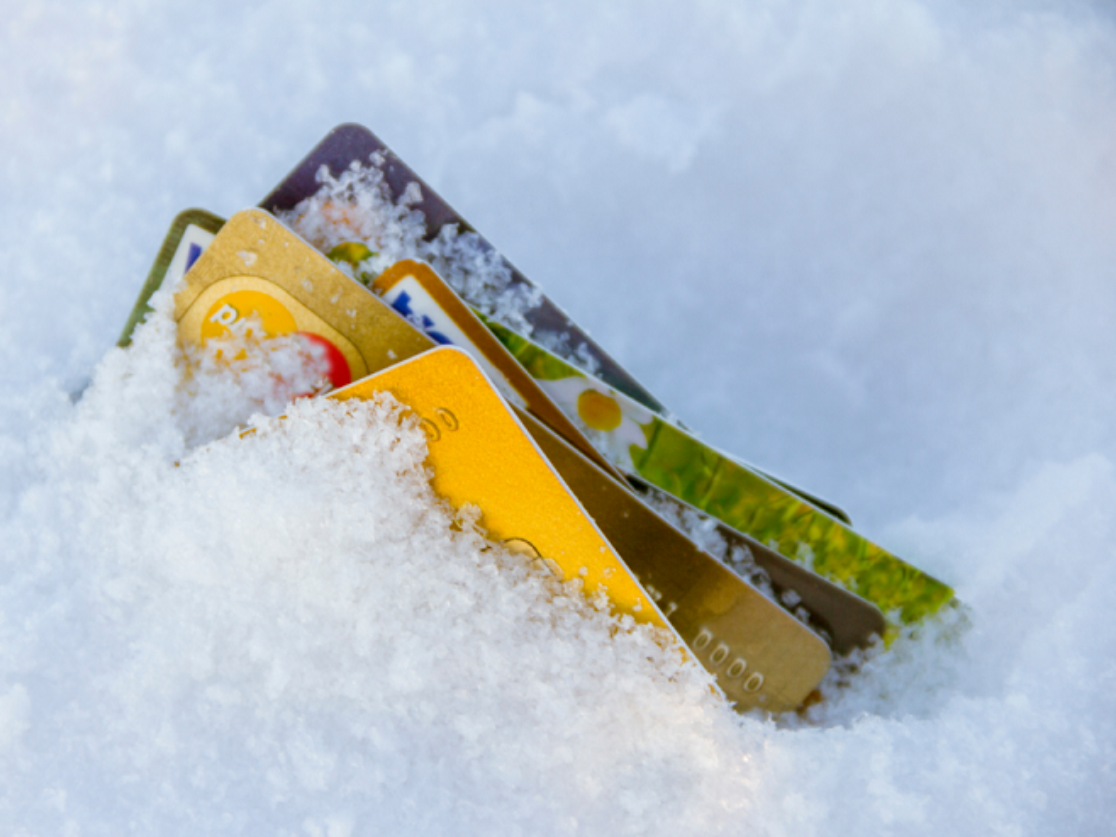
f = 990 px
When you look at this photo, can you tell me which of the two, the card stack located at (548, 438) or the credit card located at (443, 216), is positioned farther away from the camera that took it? the credit card
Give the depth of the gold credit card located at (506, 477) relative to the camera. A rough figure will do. roughly 4 in
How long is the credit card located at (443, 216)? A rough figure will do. roughly 3 in
